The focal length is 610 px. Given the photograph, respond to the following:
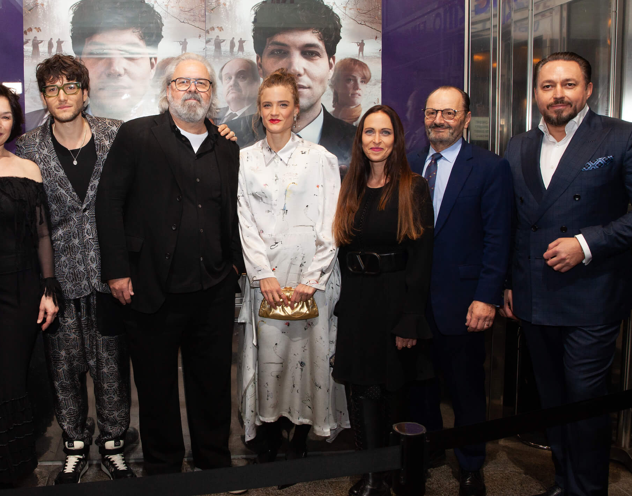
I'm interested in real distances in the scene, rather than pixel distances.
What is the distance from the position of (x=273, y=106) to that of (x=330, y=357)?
3.89 feet

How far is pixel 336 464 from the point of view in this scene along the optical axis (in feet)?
5.08

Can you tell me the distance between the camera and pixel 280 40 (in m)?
3.44

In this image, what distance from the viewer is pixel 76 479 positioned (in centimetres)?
285

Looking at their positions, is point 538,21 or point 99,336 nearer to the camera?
point 99,336

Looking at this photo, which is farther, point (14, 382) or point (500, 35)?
point (500, 35)

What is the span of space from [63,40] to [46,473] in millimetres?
2306

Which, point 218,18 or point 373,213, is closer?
point 373,213

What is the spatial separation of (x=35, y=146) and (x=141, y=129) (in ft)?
1.74

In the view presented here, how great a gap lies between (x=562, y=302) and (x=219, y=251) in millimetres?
1479

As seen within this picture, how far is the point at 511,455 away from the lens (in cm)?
337

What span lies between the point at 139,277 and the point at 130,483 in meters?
1.28

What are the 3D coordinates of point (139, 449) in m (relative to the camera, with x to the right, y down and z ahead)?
(-0.98, 1.11, 3.34)

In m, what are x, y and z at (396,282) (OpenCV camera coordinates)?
(0.33, 0.14, 2.49)

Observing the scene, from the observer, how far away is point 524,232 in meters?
2.67

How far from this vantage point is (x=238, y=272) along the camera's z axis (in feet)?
9.30

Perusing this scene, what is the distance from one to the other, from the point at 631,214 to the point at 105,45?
2735mm

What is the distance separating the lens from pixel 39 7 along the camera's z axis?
3.23m

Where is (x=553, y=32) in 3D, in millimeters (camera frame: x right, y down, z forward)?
(1413, -1284, 3630)

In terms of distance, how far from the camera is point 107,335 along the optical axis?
285cm

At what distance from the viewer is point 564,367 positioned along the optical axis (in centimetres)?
263
